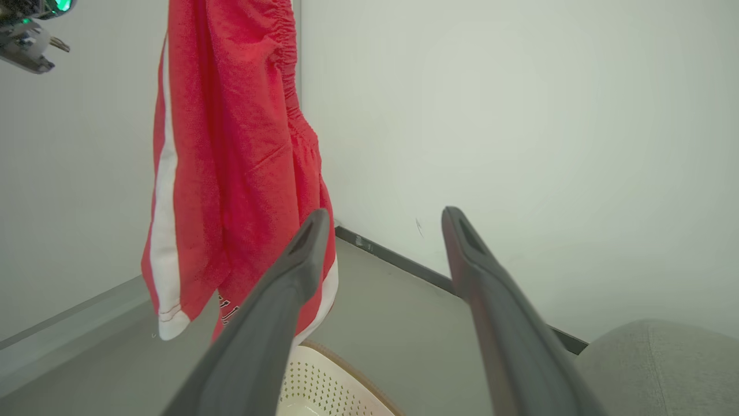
Pick the farther one: the surface at 115,32 or the hanging clothing at pixel 230,144.
a: the surface at 115,32
b: the hanging clothing at pixel 230,144
Answer: a
depth from camera for the surface at 391,164
a: 11.5 centimeters
b: 43.8 centimeters
c: 22.4 centimeters
d: 85.7 centimeters
Answer: d
What's the camera depth reading for the surface at 243,121?
a: 23.8 centimeters
b: 16.6 centimeters
Answer: b
So how far is the hanging clothing at pixel 230,144 from the surface at 391,164?
a: 71.2 centimeters
b: 33.1 centimeters
Answer: a
How far from the camera would you say the surface at 278,290 is?
a: 2.0 centimeters
b: 7.9 centimeters
c: 15.9 centimeters
d: 4.0 centimeters
Answer: b
Find the distance between the surface at 187,231 and the camera.
a: 2.6 centimeters
b: 16.7 centimeters
c: 4.8 centimeters
d: 9.0 centimeters
Answer: b
From the surface at 62,373, how far is the surface at 115,32?
a: 105.3 centimeters
b: 64.2 centimeters
Answer: b
